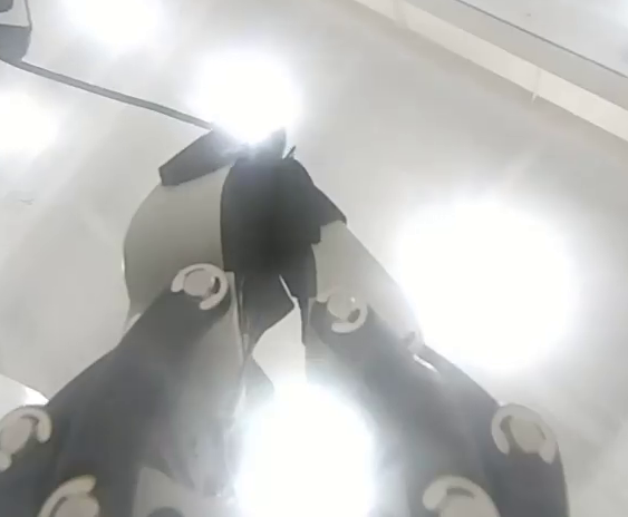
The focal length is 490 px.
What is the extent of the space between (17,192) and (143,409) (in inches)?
218.57

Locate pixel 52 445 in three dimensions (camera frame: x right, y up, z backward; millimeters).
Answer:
(-38, -26, -74)

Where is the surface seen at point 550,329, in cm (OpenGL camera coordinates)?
(236.2, -64.7, -538.5)

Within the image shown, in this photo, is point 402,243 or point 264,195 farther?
point 402,243

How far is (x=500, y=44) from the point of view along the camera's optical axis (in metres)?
4.407

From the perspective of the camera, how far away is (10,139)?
15.160 feet

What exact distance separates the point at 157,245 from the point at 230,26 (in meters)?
5.466

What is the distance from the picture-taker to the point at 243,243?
115 mm

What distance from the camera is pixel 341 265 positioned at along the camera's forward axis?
0.356ft

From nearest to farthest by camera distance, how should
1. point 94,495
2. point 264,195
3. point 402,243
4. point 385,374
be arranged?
point 94,495 → point 385,374 → point 264,195 → point 402,243

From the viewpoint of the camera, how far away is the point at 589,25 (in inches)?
168.58

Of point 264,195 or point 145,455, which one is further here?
point 264,195

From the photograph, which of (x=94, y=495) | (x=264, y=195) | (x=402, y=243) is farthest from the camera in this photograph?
(x=402, y=243)

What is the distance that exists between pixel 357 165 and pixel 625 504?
4094 millimetres

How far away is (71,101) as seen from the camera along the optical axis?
4.388 meters

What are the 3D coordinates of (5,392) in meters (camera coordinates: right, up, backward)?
(-0.263, -0.109, -0.426)

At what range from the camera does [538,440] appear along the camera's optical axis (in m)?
0.080

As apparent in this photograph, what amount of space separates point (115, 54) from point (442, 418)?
18.267ft

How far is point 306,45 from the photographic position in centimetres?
502.6

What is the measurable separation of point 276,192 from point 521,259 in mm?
5587

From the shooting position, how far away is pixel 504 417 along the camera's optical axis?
8.3 cm

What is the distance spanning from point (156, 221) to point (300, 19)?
5.517 metres

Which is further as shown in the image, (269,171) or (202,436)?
(269,171)
